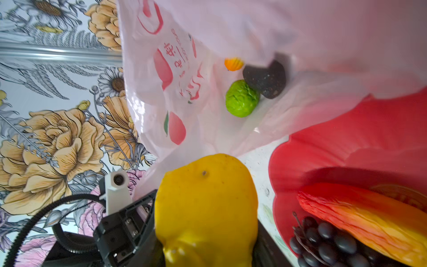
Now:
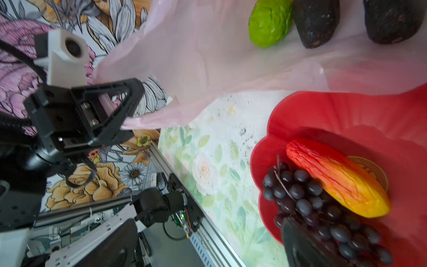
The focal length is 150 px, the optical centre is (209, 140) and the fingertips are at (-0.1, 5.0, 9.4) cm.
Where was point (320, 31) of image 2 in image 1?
[270, 86]
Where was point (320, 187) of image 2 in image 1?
[350, 241]
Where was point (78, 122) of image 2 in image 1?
[125, 236]
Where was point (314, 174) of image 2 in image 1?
[337, 225]
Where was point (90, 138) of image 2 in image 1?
[133, 247]
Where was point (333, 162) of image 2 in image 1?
[344, 205]
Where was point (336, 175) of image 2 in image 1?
[356, 221]
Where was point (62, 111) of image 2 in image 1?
[114, 231]
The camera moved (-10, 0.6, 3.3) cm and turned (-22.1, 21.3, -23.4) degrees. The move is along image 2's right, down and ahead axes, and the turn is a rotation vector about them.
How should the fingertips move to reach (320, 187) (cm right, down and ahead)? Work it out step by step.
Same point in image 1: (350, 241)
Lens distortion: small
Corrected for the turn = (350, 241) rotated by (22.1, -21.3, 23.4) degrees = (233, 185)
Disparity in x = 233 - 320 = -87 px
Pixels from centre = 233 - 209 = 24 px
Depth = (focal length * move right - pixels from centre * move ahead) / disparity = (150 * (-10) - 24 * 3.3) / (-87) = (-1500 - 79.2) / (-87) = -1579.2 / (-87) = 18.2 cm
Right of the camera ~ 13.5 cm
Down from the camera ~ 5.3 cm
Offset = (right, down, depth) - fingertips = (13.5, 5.3, 18.2) - (-0.1, 5.0, 9.4) = (13.6, 0.3, 8.8) cm
Would the fingertips close on that exact spot? no
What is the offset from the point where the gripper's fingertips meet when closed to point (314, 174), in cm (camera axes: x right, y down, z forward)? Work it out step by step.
Same point in image 1: (337, 225)
Lens distortion: small
Corrected for the turn = (337, 225) rotated by (22.1, -21.3, 23.4) degrees = (231, 174)
Disparity in x = 231 - 314 = -83 px
Pixels from centre = 231 - 209 = 22 px
Depth = (focal length * move right - pixels from centre * move ahead) / disparity = (150 * (-10) - 22 * 3.3) / (-83) = (-1500 - 72.6) / (-83) = -1572.6 / (-83) = 18.9 cm
Right of the camera ~ 13.2 cm
Down from the camera ~ 4.0 cm
Offset = (right, down, depth) - fingertips = (13.2, 4.0, 18.9) - (-0.1, 5.0, 9.4) = (13.3, -1.0, 9.5) cm
Would the fingertips close on that exact spot? no
